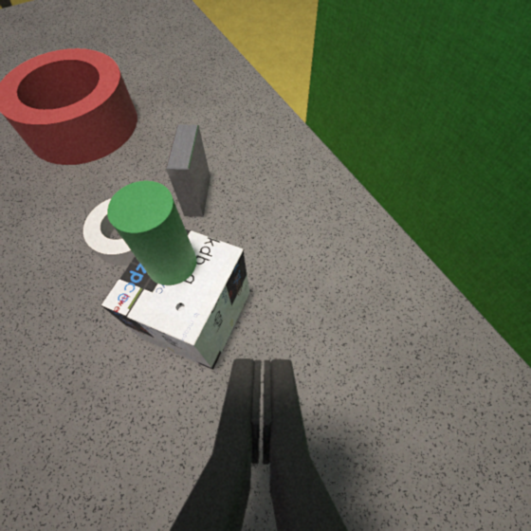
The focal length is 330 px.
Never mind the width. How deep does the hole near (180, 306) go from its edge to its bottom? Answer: 0.6 cm.
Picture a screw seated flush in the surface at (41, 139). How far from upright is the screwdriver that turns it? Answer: 90°.
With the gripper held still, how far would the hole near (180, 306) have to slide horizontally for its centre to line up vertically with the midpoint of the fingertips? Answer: 7.1 cm.
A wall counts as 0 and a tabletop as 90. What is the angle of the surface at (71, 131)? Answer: 0°.
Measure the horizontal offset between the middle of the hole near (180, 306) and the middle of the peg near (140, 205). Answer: 2.9 cm.
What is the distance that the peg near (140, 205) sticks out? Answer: 5.5 cm.
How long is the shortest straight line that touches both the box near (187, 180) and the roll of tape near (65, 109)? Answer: 8.8 cm.
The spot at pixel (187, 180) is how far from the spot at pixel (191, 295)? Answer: 10.8 cm.
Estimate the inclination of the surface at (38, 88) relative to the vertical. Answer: 0°.
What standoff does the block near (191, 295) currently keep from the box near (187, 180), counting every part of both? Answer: 5.1 cm.
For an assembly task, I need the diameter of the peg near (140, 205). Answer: 3.0 cm.
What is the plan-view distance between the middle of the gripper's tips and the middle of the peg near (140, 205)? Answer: 9.8 cm.
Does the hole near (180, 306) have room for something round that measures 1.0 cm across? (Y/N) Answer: N.
